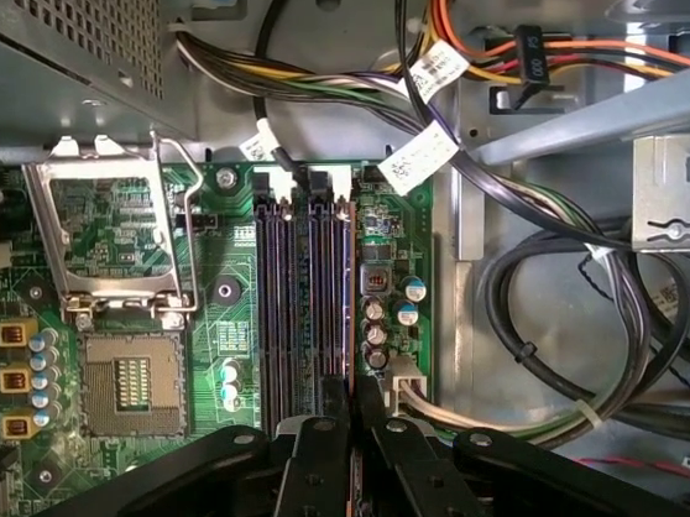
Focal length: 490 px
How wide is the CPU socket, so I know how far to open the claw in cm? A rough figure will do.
4
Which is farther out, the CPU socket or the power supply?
CPU socket
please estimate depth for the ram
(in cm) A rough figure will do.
18
